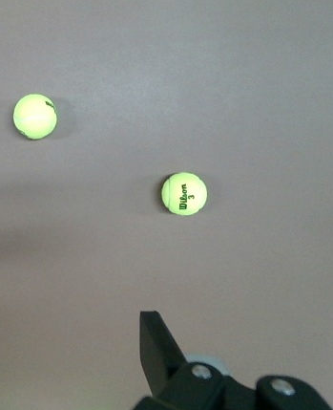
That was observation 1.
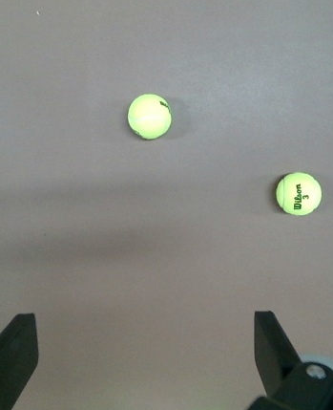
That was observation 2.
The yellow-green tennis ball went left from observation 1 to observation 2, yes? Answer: no
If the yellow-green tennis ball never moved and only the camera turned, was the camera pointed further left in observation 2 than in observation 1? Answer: yes
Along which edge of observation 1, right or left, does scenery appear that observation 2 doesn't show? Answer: right
